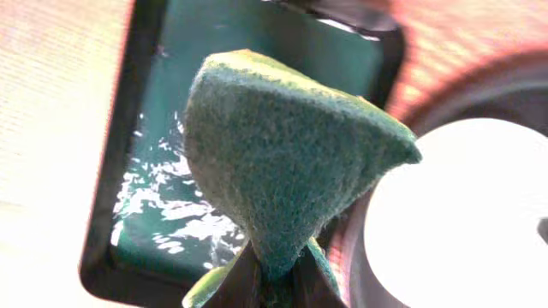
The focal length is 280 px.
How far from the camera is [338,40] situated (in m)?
0.225

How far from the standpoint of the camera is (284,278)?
0.083 meters

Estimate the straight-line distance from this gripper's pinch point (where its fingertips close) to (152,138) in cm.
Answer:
17.6

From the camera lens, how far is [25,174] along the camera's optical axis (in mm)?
234

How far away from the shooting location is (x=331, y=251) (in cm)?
26.7

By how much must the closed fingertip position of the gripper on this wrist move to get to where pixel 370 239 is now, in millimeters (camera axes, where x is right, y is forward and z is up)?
(88, 161, -45)

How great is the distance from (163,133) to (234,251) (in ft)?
0.408

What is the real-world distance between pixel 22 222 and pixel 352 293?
307 millimetres

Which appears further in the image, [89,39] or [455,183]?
[455,183]

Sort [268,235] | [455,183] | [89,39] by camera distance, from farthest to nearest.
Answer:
[455,183], [89,39], [268,235]

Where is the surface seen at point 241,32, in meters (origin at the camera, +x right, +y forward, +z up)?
(-0.028, 0.218, 0.096)

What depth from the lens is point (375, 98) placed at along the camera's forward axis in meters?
0.237

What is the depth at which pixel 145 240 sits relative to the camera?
0.823 ft

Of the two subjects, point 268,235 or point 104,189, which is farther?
point 104,189

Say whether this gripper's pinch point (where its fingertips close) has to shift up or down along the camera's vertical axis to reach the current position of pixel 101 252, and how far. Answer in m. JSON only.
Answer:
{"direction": "down", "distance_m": 0.053}

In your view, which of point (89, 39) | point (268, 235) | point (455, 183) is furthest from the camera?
point (455, 183)

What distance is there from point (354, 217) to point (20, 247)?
0.993ft

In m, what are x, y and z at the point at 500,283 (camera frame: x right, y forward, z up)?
(0.228, 0.280, -0.131)

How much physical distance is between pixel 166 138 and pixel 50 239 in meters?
0.145

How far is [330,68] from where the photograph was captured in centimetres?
22.9

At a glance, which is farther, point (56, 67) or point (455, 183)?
point (455, 183)

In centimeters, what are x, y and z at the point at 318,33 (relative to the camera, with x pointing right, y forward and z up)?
(3.4, 22.2, 9.7)

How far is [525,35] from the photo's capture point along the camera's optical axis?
235 mm

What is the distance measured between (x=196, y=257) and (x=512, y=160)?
0.302 meters

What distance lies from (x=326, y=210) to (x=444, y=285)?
27.5cm

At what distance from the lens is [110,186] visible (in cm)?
22.6

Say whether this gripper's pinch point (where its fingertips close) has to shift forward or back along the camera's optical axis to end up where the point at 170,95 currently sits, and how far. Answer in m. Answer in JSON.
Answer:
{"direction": "forward", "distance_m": 0.129}
